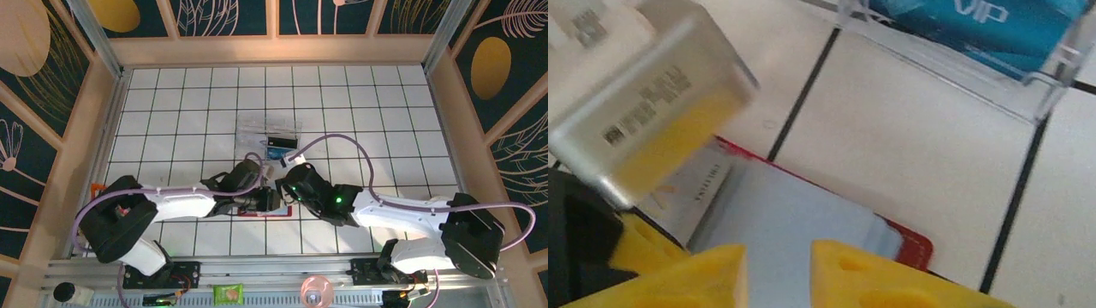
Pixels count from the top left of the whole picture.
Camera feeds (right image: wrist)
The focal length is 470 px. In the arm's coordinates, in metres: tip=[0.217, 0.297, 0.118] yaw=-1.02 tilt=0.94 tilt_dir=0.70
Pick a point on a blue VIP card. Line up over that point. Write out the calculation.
Blue VIP card: at (969, 7)
Going straight down, the gripper lands at: (832, 297)
Offset right in the picture ≈ 0.067 m
Offset up in the picture ≈ 0.105 m
Picture right, in the arm's axes = (cos(yaw), sin(yaw)) = (cos(-1.02), sin(-1.02)) = (0.523, -0.852)
Picture up, in the arm's axes = (-sin(yaw), cos(yaw)) = (0.852, 0.523)
Move = offset right · picture right + offset up · picture up = 0.067 · (0.523, -0.852) + 0.105 · (0.852, 0.523) = (0.125, -0.002) m
Goal = tip + move = (0.217, 0.297) + (0.125, -0.002) = (0.342, 0.295) m
Distance to move = √(0.125² + (-0.002)²) = 0.125 m
Lined up before moving (within 0.02 m)? 0.125 ≥ 0.02, so no
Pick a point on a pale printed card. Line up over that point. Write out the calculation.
Pale printed card: at (698, 188)
Going straight down, the gripper lands at: (832, 297)
Offset right in the picture ≈ -0.055 m
Offset up in the picture ≈ 0.046 m
Picture right, in the arm's axes = (cos(yaw), sin(yaw)) = (cos(-1.02), sin(-1.02)) = (0.523, -0.852)
Picture up, in the arm's axes = (-sin(yaw), cos(yaw)) = (0.852, 0.523)
Move = offset right · picture right + offset up · picture up = -0.055 · (0.523, -0.852) + 0.046 · (0.852, 0.523) = (0.010, 0.071) m
Goal = tip + move = (0.217, 0.297) + (0.010, 0.071) = (0.227, 0.368) m
Distance to move = √(0.010² + 0.071²) = 0.072 m
Lined up before moving (within 0.02 m)? 0.072 ≥ 0.02, so no
